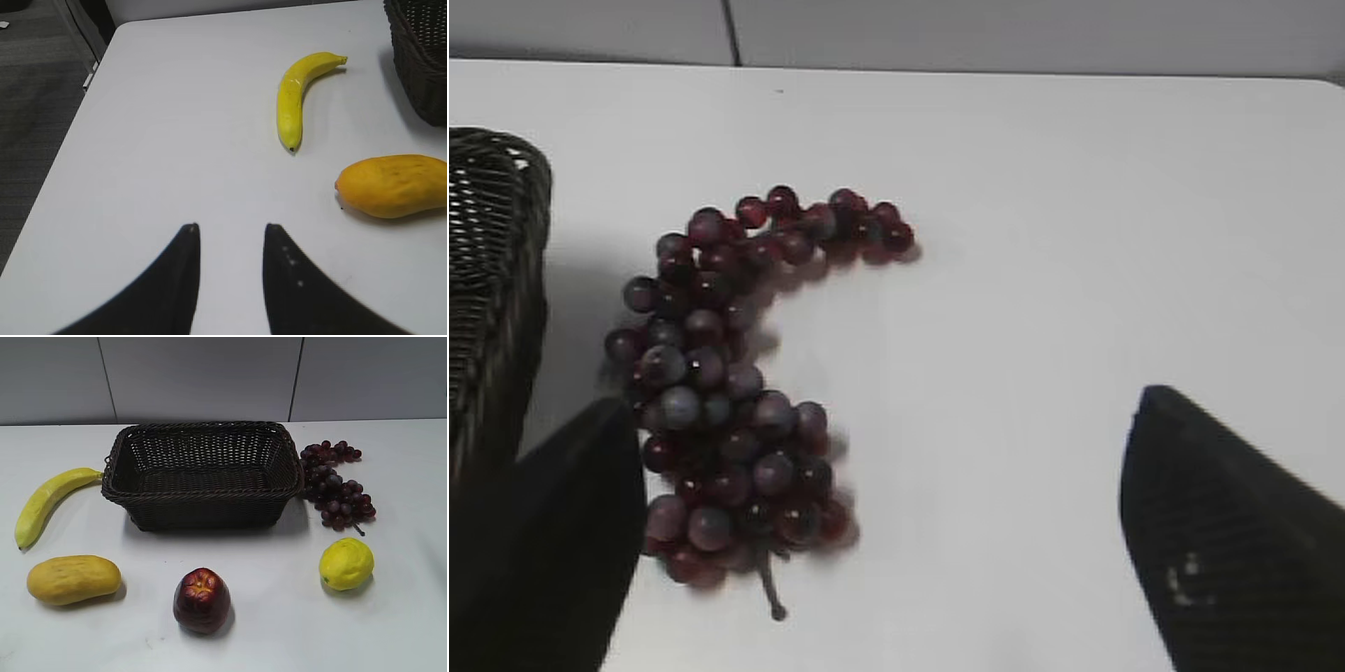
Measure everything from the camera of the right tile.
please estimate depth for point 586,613 0.103 metres.
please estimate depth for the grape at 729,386 0.363 metres.
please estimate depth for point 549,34 0.516 metres.
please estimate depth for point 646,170 0.480 metres.
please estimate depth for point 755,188 0.474 metres.
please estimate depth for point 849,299 0.436 metres.
